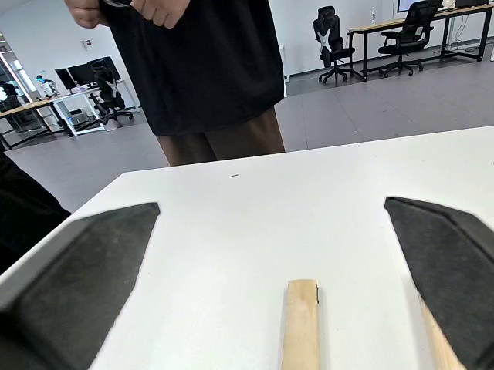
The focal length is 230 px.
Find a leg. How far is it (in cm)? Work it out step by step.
Location: (256, 138)
Opposite edges: (215, 153), (278, 129)
Size in the image = sqrt((278 - 215)^2 + (153 - 129)^2) = 67 px
Real size: about 20.0 cm
Depth = focal length * real size / size in the image = 230 * 20.0 / 67 = 68.7 cm
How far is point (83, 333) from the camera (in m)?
0.05
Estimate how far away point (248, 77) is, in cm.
55.6
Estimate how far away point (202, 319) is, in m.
0.24
